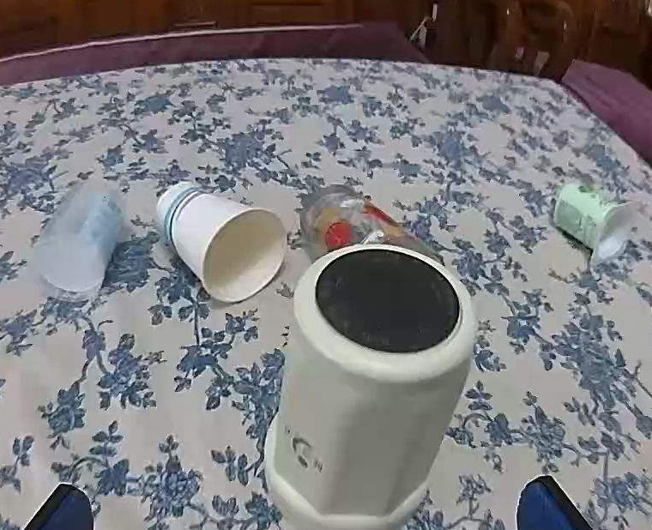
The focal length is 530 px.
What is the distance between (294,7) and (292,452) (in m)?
1.32

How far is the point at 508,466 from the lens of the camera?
11.29 inches

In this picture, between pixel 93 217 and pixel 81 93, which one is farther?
pixel 81 93

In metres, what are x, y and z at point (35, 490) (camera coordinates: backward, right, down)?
(-0.243, -0.164, 0.122)

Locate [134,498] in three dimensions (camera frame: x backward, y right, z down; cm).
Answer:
(-25.1, -10.4, 12.4)

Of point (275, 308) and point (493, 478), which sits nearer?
point (493, 478)

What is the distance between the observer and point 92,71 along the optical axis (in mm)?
1027

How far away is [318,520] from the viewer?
233mm

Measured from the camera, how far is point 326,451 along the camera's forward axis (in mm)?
198

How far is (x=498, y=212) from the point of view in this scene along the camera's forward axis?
1.616 feet

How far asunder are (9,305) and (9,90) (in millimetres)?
504

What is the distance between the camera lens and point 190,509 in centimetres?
25.0

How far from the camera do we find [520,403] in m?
0.32

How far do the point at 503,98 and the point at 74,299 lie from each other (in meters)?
0.66

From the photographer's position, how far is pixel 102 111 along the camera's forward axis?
0.60 metres

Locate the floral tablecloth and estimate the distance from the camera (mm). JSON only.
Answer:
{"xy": [154, 441], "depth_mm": 280}

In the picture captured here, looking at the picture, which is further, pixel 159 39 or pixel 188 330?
pixel 159 39

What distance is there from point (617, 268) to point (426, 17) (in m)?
0.99
